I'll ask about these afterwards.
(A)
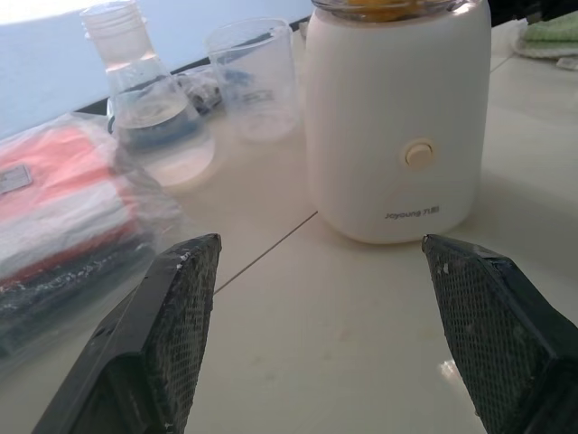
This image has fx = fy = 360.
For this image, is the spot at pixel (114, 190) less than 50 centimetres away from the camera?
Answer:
yep
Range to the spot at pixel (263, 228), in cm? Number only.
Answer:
32
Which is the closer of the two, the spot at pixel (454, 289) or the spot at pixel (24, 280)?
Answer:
spot at pixel (454, 289)
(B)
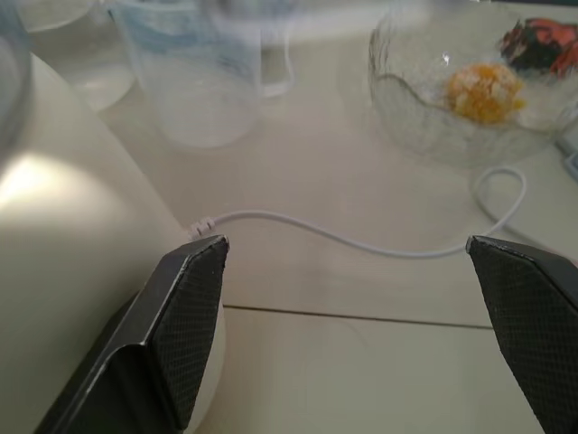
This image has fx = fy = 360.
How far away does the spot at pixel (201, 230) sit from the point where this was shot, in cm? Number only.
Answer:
23
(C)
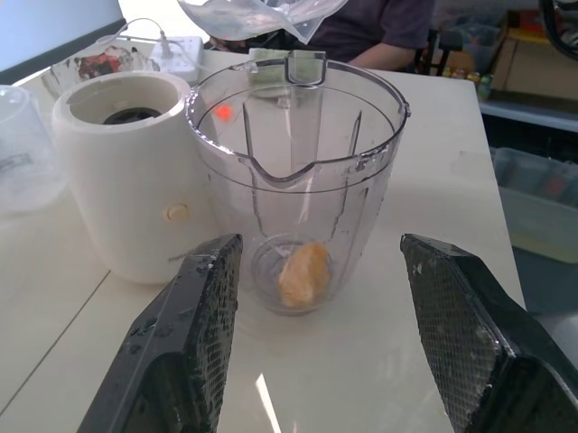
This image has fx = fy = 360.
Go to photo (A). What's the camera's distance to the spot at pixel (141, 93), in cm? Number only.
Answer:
33
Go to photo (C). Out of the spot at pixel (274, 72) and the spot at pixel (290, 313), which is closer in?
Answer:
spot at pixel (274, 72)
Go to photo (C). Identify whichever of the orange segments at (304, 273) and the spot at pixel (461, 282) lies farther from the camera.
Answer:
orange segments at (304, 273)
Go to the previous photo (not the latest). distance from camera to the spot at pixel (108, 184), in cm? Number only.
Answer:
9
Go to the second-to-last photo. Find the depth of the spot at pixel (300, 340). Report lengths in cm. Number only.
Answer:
20
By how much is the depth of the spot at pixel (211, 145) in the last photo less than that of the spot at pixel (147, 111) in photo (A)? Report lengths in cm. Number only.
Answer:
14
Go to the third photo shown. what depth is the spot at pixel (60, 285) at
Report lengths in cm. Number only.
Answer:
33
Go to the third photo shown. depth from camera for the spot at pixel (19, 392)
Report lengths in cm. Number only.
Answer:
26
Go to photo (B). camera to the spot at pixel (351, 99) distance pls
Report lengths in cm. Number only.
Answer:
31
